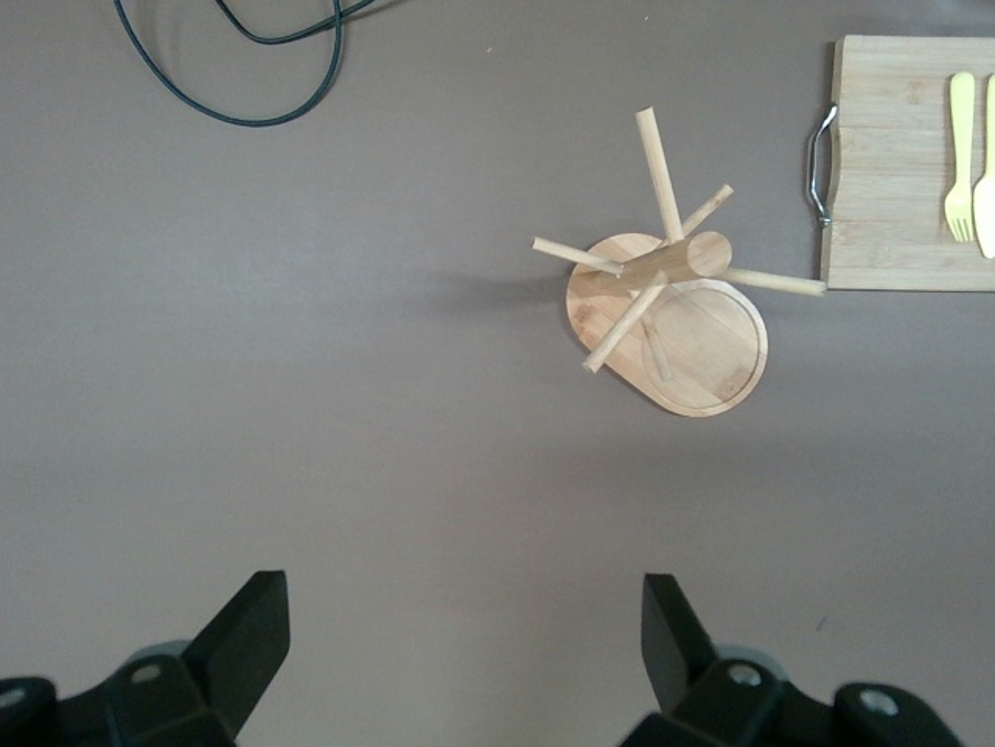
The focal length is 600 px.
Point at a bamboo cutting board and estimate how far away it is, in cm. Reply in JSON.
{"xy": [886, 241], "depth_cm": 59.0}
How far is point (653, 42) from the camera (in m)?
0.584
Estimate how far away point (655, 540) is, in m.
0.634
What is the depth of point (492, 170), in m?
0.593
